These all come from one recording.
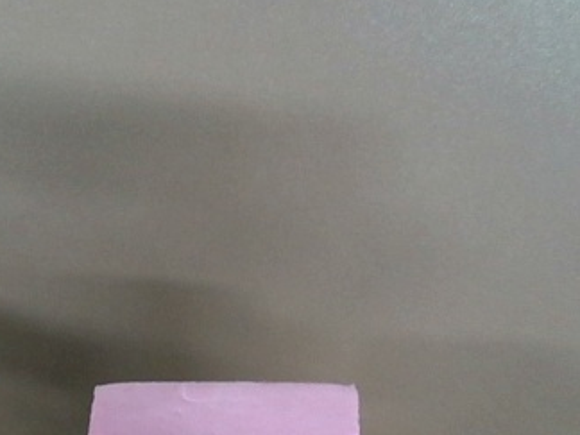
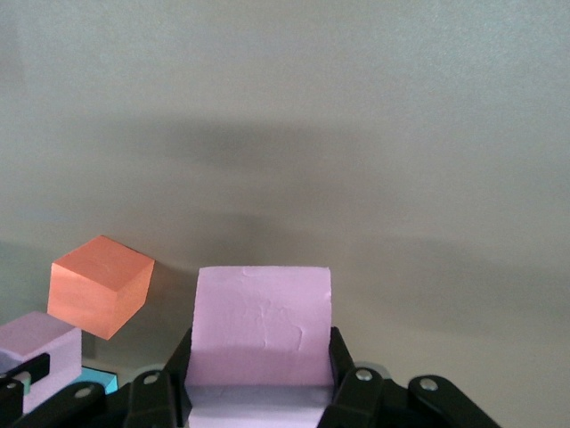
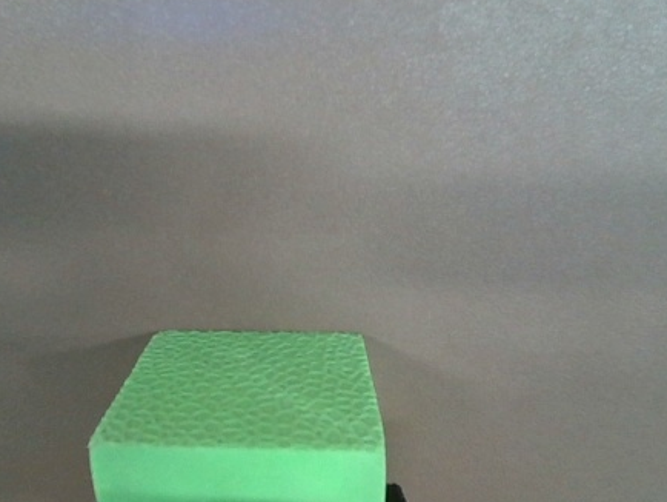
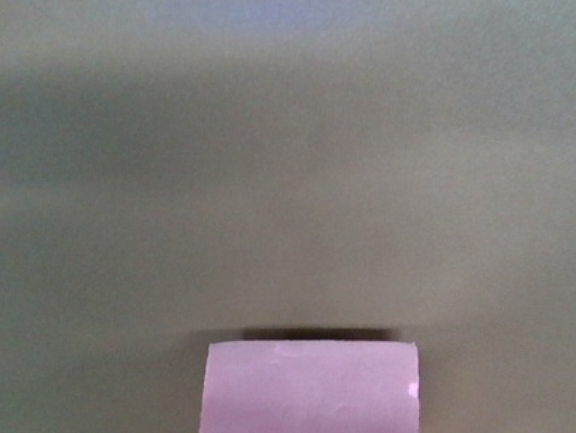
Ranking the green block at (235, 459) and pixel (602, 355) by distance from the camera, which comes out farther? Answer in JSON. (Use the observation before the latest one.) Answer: {"result": "pixel (602, 355)"}
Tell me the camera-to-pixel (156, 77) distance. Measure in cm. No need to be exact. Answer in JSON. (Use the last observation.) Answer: {"result_cm": 15}
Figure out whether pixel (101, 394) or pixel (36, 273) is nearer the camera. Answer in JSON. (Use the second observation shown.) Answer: {"result": "pixel (101, 394)"}
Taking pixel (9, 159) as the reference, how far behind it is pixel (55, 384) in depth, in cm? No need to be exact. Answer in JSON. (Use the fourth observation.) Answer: {"result_cm": 3}
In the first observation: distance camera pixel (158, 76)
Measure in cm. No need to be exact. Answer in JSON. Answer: {"result_cm": 27}
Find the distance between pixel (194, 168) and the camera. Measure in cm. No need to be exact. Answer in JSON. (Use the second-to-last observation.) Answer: {"result_cm": 16}
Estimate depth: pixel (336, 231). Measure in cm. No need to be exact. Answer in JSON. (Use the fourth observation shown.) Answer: {"result_cm": 16}
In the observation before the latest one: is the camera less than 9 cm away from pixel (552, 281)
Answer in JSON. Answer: {"result": false}
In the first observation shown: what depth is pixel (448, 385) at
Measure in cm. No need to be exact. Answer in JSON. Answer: {"result_cm": 29}
